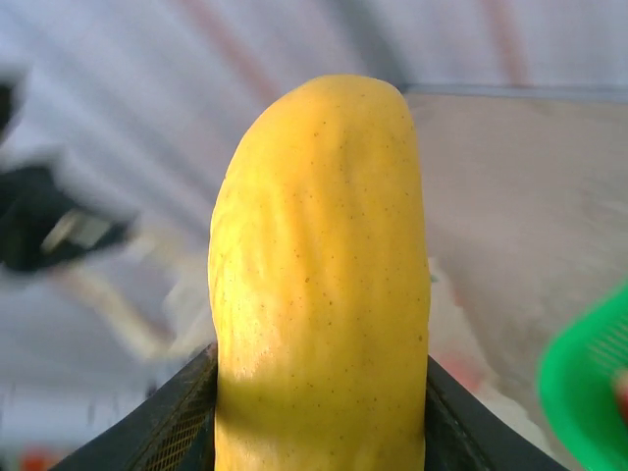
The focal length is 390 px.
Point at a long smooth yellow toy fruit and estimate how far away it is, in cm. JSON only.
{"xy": [319, 285], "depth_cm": 7.6}
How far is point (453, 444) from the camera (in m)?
0.069
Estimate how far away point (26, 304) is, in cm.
68.1
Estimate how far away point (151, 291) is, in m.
0.792
